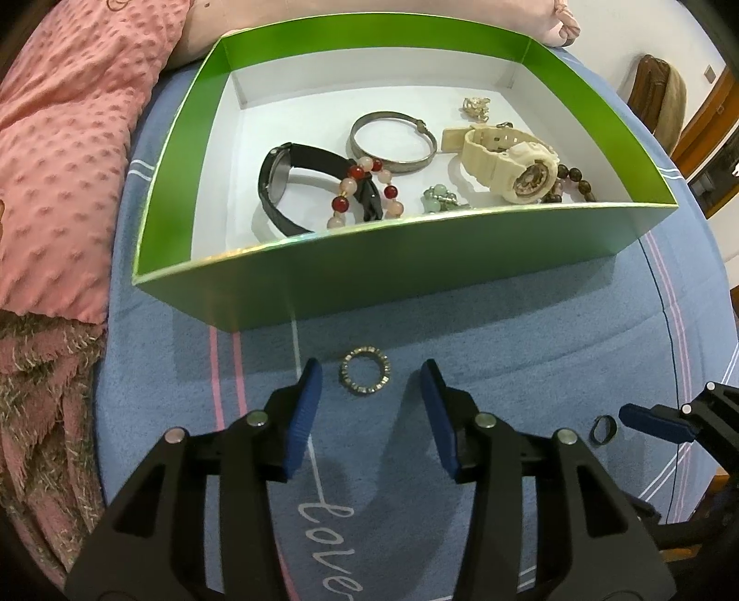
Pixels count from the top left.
[request] From this vantage point, how far off is the green box @ (x=416, y=259)?
[reply] I'd say 4 in.
[request] How far from the blue cloth @ (x=508, y=333) is the green box @ (x=416, y=259)?
[reply] approx 3 in
[request] Does the camera see point (x=215, y=163) at a greater distance than point (x=363, y=83)? Reply YES or NO.
[reply] NO
